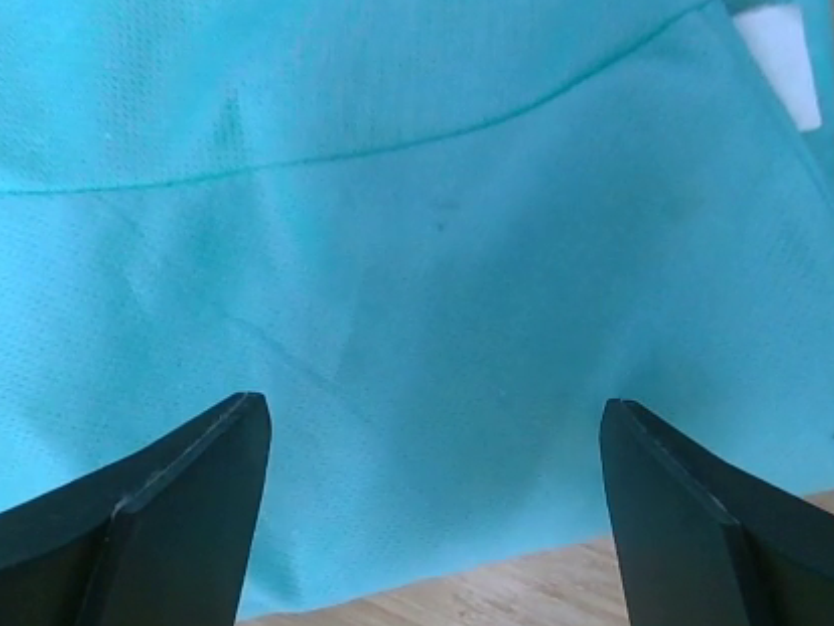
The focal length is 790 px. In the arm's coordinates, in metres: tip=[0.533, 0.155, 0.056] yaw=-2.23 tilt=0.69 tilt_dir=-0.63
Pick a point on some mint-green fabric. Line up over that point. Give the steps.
Mint-green fabric: at (393, 135)
Going straight down, the gripper lands at: (433, 378)
Offset right in the picture ≈ -0.008 m
Offset up in the picture ≈ 0.052 m
Picture right, in the arm's axes = (cos(yaw), sin(yaw)) = (cos(-2.23), sin(-2.23)) = (-0.612, -0.790)
Picture up, in the arm's axes = (-sin(yaw), cos(yaw)) = (0.790, -0.612)
Move = offset right × picture right + offset up × picture up = -0.008 × (-0.612, -0.790) + 0.052 × (0.790, -0.612) = (0.046, -0.026) m
Goal = tip + move = (0.533, 0.155) + (0.046, -0.026) = (0.579, 0.129) m
Distance to move = √(0.046² + (-0.026)²) = 0.053 m
Lined up before moving (within 0.02 m)? 0.053 ≥ 0.02, so no
